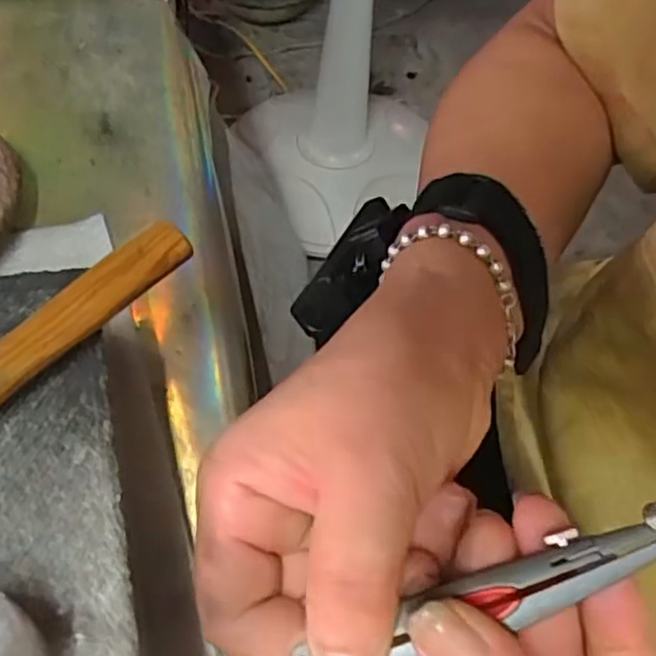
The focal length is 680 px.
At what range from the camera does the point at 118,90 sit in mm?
364

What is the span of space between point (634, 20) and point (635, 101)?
3.3 cm

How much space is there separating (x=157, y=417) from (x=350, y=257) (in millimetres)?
101

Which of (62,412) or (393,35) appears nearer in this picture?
(62,412)

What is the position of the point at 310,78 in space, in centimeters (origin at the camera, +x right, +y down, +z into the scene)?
(-3.7, -47.0, 124.9)

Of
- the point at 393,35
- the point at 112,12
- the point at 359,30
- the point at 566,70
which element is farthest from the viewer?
the point at 393,35

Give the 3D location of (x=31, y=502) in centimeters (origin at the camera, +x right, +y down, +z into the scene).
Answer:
(-8.4, 4.9, 18.8)

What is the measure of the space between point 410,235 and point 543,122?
0.102 m

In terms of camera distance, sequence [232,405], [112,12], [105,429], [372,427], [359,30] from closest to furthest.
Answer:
1. [372,427]
2. [105,429]
3. [232,405]
4. [112,12]
5. [359,30]

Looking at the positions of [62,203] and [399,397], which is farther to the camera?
[62,203]

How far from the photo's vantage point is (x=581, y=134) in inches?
11.82

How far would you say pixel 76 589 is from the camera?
0.179m

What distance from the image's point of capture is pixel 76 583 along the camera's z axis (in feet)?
0.590

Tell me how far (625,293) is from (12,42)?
354mm

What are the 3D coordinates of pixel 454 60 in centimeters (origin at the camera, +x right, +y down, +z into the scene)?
(23.6, -51.2, 129.3)

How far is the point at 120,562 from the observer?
18.5 centimetres

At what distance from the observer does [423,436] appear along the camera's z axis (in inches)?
6.98

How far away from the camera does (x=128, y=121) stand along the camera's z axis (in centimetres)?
35.4

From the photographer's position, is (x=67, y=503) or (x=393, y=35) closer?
(x=67, y=503)

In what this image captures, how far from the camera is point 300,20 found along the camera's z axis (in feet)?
4.243

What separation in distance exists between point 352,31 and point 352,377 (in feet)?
2.727

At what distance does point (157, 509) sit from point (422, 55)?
49.80 inches

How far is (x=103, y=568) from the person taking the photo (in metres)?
0.183
